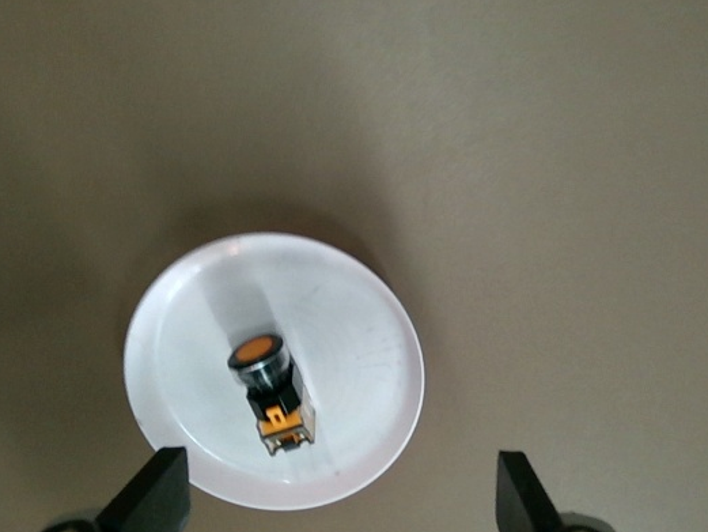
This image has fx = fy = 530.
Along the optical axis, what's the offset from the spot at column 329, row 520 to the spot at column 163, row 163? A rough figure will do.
-5 centimetres
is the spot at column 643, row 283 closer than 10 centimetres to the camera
No
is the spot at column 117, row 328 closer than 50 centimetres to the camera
Yes
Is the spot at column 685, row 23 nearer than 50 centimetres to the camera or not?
Yes
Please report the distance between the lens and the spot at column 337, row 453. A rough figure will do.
35 centimetres
